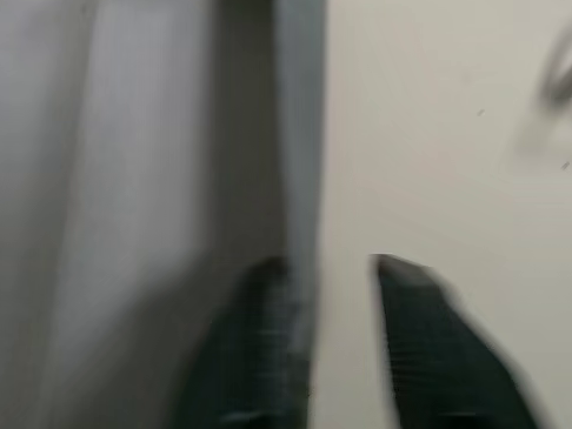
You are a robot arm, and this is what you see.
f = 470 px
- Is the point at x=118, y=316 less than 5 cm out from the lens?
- No
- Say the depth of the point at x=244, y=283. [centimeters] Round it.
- About 8 cm
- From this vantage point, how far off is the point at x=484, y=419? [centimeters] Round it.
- About 6 cm
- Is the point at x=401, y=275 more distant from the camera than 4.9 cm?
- Yes
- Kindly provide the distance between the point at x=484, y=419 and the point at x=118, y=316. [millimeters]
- About 84 mm
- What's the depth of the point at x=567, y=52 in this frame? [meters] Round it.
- About 0.14 m
